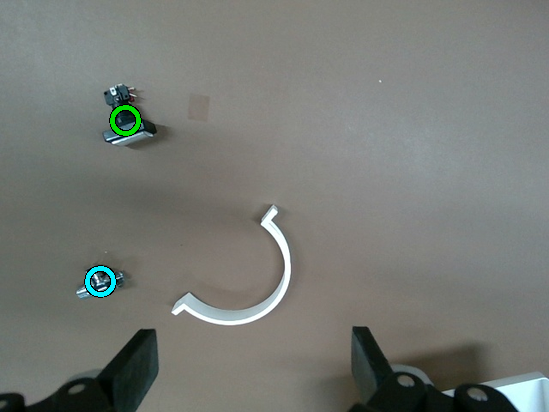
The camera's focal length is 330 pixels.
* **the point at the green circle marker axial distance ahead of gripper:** 0.225 m
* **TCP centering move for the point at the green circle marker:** Left 0.162 m, then up 0.145 m
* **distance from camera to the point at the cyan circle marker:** 0.428 m
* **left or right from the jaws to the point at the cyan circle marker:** Left
